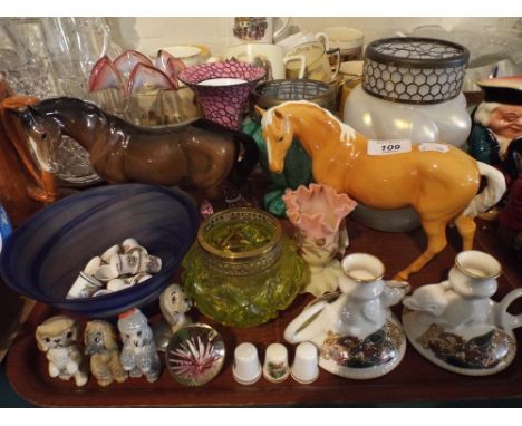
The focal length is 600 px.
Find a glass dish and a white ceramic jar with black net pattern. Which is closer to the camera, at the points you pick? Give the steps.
Glass dish: at (242, 268), depth ≈ 43.7 cm
White ceramic jar with black net pattern: at (408, 106), depth ≈ 49.7 cm
Depths: 43.7 < 49.7
Answer: glass dish
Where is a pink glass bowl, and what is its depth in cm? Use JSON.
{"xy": [221, 90], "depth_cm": 52.9}
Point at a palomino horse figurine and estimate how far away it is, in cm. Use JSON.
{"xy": [386, 174], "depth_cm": 47.0}
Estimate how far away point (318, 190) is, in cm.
48.6
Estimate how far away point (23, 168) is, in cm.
56.8
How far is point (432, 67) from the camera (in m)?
0.472
